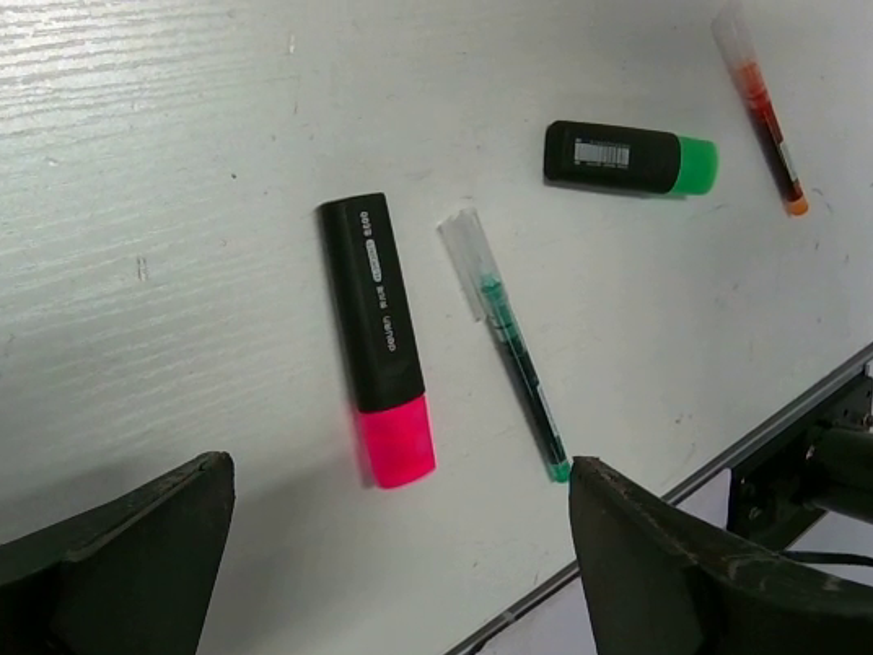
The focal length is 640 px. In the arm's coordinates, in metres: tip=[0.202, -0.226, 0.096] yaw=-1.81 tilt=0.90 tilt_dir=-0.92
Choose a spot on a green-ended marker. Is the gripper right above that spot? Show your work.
Green-ended marker: at (463, 237)
Where the gripper would land: (252, 403)
Offset right in the image ≈ 0.084 m
Offset up in the image ≈ 0.054 m
Image right, in the arm's axes = (cos(yaw), sin(yaw)) = (cos(-1.81), sin(-1.81)) = (-0.237, -0.972)
Image up, in the arm's axes = (-sin(yaw), cos(yaw)) = (0.972, -0.237)
Move = offset right × image right + offset up × image up = 0.084 × (-0.237, -0.972) + 0.054 × (0.972, -0.237) = (0.033, -0.094) m
Target = tip + move = (0.202, -0.226) + (0.033, -0.094) = (0.235, -0.320) m
Distance to move = √(0.033² + (-0.094)²) = 0.100 m
Lined up (within 0.02 m)? 0.100 ≥ 0.02, so no
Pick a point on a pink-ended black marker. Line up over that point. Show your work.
Pink-ended black marker: at (377, 329)
Where the gripper would land: (252, 403)
Offset right in the image ≈ 0.040 m
Offset up in the image ≈ 0.023 m
Image right, in the arm's axes = (cos(yaw), sin(yaw)) = (cos(-1.81), sin(-1.81)) = (-0.237, -0.972)
Image up, in the arm's axes = (-sin(yaw), cos(yaw)) = (0.972, -0.237)
Move = offset right × image right + offset up × image up = 0.040 × (-0.237, -0.972) + 0.023 × (0.972, -0.237) = (0.013, -0.044) m
Target = tip + move = (0.202, -0.226) + (0.013, -0.044) = (0.215, -0.270) m
Distance to move = √(0.013² + (-0.044)²) = 0.046 m
Lined up before the move (within 0.02 m)? 0.046 ≥ 0.02, so no
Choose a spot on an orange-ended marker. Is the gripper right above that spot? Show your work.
Orange-ended marker: at (732, 31)
Where the gripper would land: (252, 403)
Offset right in the image ≈ 0.260 m
Offset up in the image ≈ 0.158 m
Image right, in the arm's axes = (cos(yaw), sin(yaw)) = (cos(-1.81), sin(-1.81)) = (-0.237, -0.972)
Image up, in the arm's axes = (-sin(yaw), cos(yaw)) = (0.972, -0.237)
Move = offset right × image right + offset up × image up = 0.260 × (-0.237, -0.972) + 0.158 × (0.972, -0.237) = (0.092, -0.290) m
Target = tip + move = (0.202, -0.226) + (0.092, -0.290) = (0.294, -0.516) m
Distance to move = √(0.092² + (-0.290)²) = 0.304 m
Lined up (within 0.02 m)? 0.304 ≥ 0.02, so no
